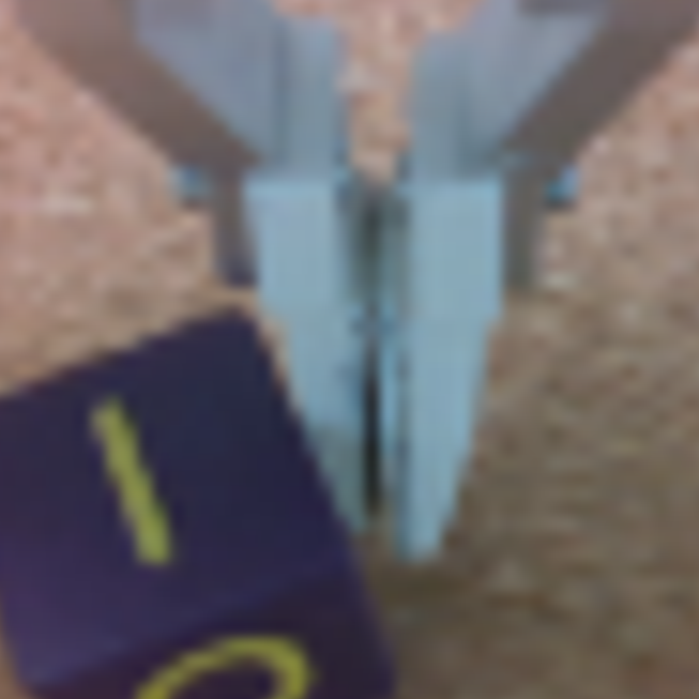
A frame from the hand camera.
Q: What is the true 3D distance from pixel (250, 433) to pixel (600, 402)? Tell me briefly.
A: Straight-line distance, pixel (250, 433) to pixel (600, 402): 3in.
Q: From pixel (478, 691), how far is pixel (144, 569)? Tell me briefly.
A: A string stretched from pixel (478, 691) to pixel (144, 569) would measure 2in.
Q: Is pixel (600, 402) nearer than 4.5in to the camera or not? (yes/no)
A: No
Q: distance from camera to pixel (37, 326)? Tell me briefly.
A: Looking through the camera, pixel (37, 326) is about 9in away.
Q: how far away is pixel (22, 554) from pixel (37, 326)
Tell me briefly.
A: Straight-line distance, pixel (37, 326) to pixel (22, 554): 3in.
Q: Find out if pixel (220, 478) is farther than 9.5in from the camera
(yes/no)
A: No
